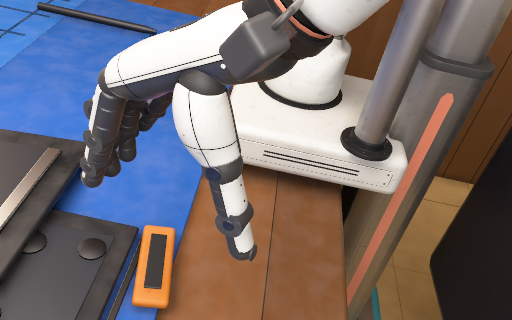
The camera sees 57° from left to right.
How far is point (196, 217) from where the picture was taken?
72.9 centimetres

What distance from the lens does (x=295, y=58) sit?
0.301 meters

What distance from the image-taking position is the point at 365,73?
2013 mm

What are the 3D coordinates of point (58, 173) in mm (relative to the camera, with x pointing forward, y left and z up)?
(693, 292, -20)

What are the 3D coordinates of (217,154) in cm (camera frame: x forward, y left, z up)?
(33.3, 2.7, 0.4)

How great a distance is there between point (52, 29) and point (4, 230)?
673 millimetres

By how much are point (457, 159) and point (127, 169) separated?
1857mm

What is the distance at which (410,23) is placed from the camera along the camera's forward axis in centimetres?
64.5

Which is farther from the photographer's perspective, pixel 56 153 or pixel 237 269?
pixel 56 153

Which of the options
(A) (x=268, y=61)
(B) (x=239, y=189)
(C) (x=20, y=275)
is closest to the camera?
(A) (x=268, y=61)

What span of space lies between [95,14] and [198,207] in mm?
690

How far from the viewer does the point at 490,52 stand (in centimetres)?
190.1

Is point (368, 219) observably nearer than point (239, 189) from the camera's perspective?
No

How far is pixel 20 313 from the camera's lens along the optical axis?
0.529 m

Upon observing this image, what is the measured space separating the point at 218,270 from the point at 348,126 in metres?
0.351

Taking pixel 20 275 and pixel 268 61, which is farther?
pixel 20 275

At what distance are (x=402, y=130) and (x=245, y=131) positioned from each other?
11.08 inches

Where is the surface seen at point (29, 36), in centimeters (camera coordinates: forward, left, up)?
(106.3, 51.3, 27.9)

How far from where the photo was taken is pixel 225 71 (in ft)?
1.000

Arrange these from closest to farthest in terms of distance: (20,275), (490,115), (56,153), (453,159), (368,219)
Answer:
(20,275) < (56,153) < (368,219) < (490,115) < (453,159)

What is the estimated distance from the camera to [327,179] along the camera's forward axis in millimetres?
813

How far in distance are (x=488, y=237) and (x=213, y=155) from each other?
2.258 feet

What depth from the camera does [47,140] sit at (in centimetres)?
75.3
